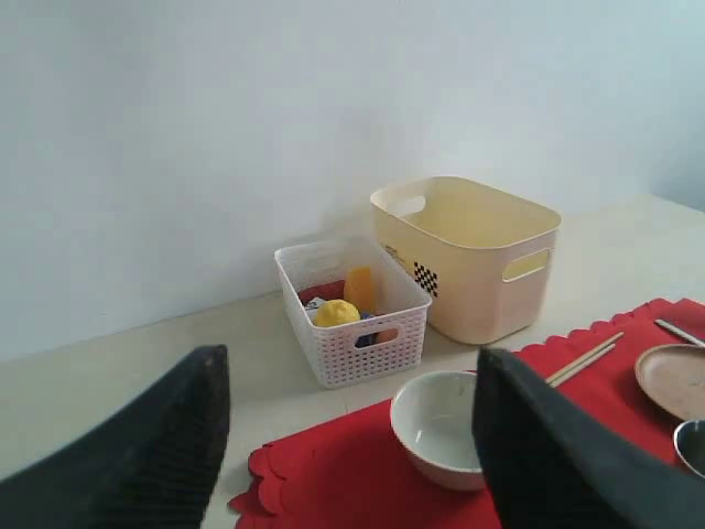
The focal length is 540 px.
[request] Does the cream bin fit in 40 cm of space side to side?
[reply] yes
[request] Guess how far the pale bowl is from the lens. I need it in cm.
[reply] 54.2 cm
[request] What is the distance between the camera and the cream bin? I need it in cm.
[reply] 61.4 cm
